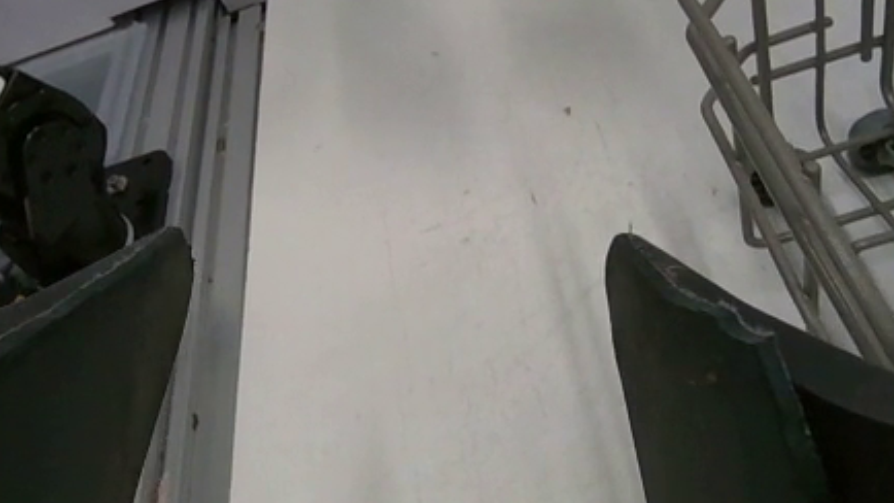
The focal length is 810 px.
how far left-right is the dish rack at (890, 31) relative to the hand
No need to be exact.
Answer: Right: 199 mm
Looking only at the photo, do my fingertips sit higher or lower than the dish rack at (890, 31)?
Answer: Lower
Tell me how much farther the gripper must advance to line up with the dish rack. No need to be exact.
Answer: 175 mm
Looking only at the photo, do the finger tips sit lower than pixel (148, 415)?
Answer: No
